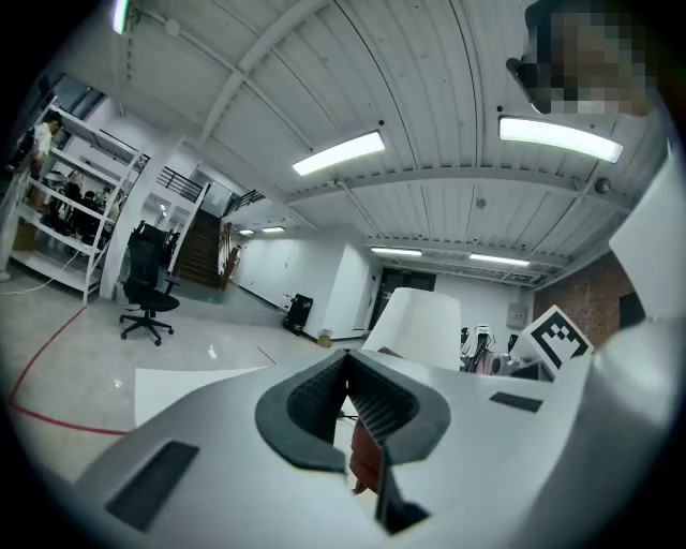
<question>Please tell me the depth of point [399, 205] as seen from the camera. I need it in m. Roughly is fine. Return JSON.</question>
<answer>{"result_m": 2.58}</answer>
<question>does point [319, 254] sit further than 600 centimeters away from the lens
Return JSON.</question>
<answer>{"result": false}</answer>
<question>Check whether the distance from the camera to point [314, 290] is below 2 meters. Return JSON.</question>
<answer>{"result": false}</answer>
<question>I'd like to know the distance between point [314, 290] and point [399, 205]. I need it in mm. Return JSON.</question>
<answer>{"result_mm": 2505}</answer>
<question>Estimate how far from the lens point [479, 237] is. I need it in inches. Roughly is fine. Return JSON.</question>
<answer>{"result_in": 99}</answer>
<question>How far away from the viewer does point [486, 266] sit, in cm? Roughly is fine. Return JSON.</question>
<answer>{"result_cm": 309}</answer>
